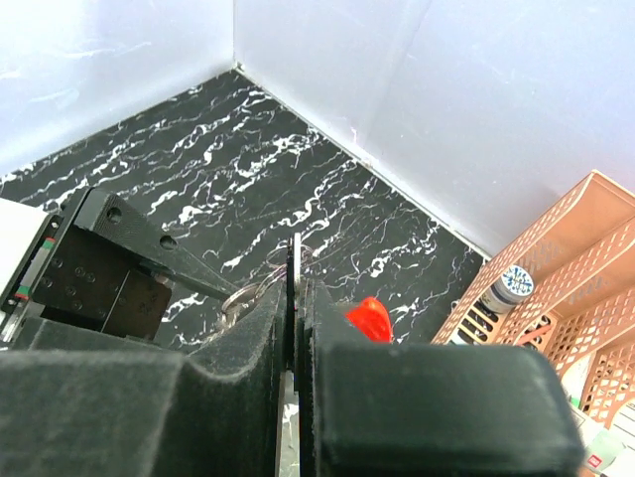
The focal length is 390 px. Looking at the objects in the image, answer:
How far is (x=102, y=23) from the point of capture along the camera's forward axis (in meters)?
0.652

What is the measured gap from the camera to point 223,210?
27.67 inches

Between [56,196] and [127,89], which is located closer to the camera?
[56,196]

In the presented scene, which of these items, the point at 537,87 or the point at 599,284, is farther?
the point at 599,284

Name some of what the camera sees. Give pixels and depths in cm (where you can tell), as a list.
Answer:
- keys (296,261): 13.7 cm
- keyring (369,321)
- small capped bottle (512,285): 64.4 cm

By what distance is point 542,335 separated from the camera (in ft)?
2.241

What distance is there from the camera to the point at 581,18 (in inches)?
19.47

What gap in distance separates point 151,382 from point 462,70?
27.74 inches

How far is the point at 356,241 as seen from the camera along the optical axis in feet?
2.373

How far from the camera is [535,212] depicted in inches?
26.73

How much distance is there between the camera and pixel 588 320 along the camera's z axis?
61.5cm

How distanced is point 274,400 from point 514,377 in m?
0.059

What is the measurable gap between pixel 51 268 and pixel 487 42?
2.073 feet

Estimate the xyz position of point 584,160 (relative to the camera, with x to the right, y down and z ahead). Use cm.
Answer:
(40.3, -12.3, 58.3)

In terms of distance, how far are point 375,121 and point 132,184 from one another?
479mm

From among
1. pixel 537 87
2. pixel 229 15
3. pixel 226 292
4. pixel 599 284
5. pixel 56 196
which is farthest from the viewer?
pixel 229 15

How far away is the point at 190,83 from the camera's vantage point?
0.861 m

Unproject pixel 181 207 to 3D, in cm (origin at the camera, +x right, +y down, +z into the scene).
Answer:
(-24.3, -6.2, 68.9)
